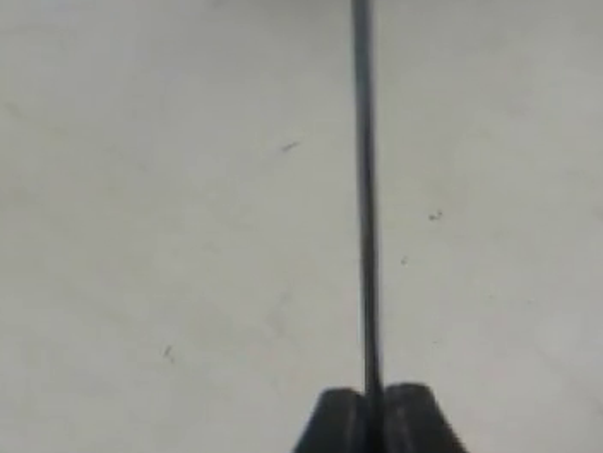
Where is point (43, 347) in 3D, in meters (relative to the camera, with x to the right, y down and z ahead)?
(-0.069, 0.032, 0.233)

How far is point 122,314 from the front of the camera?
0.23m

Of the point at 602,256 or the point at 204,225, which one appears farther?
the point at 204,225

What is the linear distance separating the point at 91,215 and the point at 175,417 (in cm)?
5.8

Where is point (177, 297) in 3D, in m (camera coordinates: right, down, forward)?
(-0.032, 0.018, 0.221)

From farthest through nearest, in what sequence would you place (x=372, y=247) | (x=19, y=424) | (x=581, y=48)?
(x=19, y=424), (x=372, y=247), (x=581, y=48)

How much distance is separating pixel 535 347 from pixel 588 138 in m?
0.05

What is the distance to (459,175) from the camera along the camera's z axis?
0.20 metres

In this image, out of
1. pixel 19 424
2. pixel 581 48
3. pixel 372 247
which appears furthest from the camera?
pixel 19 424

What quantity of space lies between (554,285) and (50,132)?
0.428 ft

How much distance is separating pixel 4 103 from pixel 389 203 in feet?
0.33

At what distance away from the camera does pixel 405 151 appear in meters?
0.20

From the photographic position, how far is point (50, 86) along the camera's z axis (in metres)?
0.22

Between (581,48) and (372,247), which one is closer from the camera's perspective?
(581,48)

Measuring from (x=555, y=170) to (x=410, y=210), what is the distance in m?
0.04

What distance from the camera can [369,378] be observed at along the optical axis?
0.21 m

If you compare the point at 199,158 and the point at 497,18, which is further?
the point at 199,158

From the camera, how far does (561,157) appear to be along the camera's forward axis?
0.19 metres

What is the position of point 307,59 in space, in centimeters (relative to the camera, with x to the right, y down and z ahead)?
(0.1, -3.9, 20.0)

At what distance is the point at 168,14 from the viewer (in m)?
0.20

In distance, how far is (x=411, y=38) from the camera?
19.3 centimetres

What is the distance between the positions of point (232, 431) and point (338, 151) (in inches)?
3.18

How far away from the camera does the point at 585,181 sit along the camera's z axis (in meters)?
0.19
